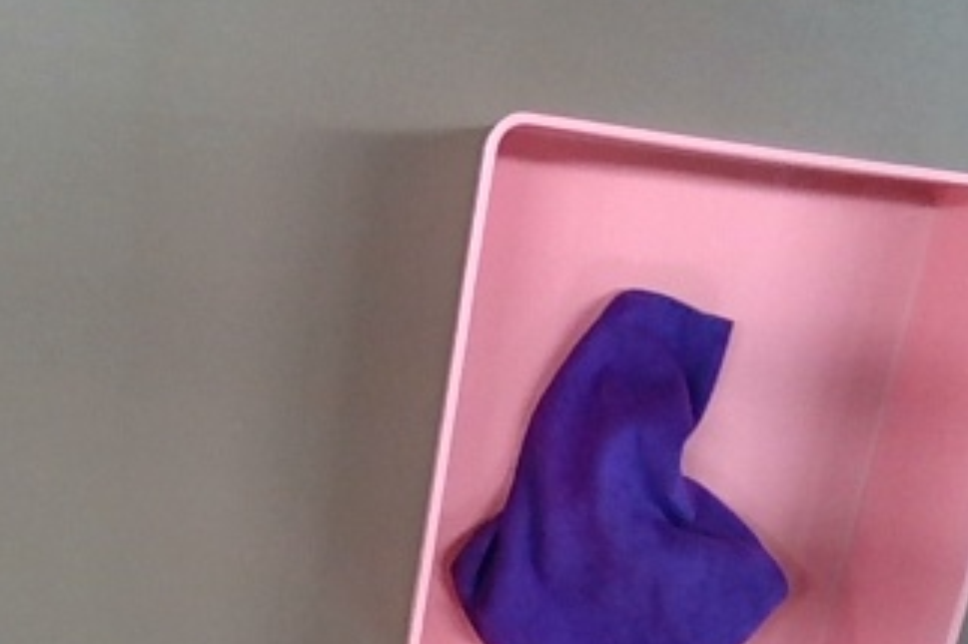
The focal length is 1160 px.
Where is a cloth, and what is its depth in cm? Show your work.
Location: (621, 543)
Opposite edges: (523, 449), (787, 591)
Span in pixels = sqrt((787 - 523)^2 + (591 - 449)^2) = 300 px
True span ≈ 14.8 cm
Distance = focal length * true span / span in pixels = 1160 * 14.8 / 300 = 57.2 cm
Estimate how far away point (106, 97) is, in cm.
54.1
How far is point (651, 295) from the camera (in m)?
0.560
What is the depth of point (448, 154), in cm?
55.0
